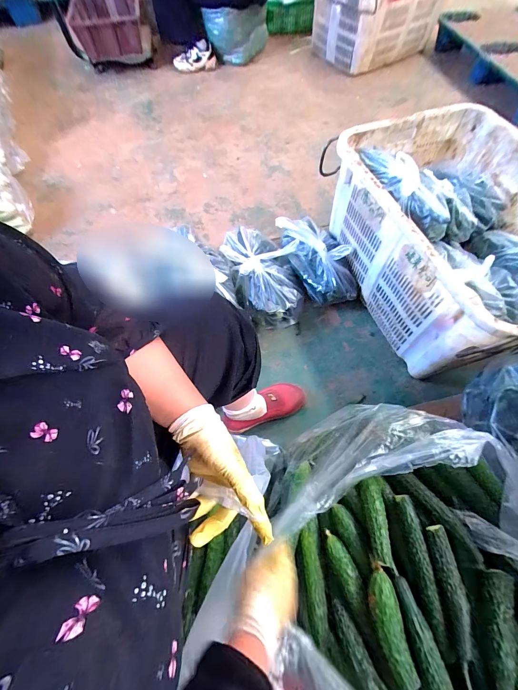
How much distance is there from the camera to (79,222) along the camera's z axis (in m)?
1.173

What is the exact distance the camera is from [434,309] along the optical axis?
65.6 centimetres

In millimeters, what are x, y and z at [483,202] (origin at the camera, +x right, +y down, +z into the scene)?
(651, -414, 839)

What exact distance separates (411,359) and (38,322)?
83.7 cm

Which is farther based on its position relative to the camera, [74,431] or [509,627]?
[509,627]

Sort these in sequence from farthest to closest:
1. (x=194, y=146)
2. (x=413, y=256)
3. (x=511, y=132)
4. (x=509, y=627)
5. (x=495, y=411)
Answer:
1. (x=194, y=146)
2. (x=511, y=132)
3. (x=413, y=256)
4. (x=495, y=411)
5. (x=509, y=627)

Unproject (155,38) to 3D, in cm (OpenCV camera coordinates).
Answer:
(-43.4, -129.3, 122.2)

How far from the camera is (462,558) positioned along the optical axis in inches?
17.47

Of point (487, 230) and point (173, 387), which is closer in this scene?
point (173, 387)

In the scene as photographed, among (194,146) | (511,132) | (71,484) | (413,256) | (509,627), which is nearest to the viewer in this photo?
(71,484)

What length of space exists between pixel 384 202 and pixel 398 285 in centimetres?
20.8

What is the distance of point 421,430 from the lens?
47.3cm

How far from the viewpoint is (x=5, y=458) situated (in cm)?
15.5

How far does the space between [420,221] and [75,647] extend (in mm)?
864

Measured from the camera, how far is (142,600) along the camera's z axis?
0.548 ft

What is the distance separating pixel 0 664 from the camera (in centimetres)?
11.7

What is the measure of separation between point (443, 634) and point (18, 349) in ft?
2.064

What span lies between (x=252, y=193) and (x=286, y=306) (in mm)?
561

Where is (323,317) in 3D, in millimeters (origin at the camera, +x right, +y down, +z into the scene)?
(210, -90, 952)

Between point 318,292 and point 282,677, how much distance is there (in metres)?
0.820

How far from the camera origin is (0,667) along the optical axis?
11.7cm

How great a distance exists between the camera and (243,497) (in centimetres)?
29.1

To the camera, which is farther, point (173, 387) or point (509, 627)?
point (509, 627)
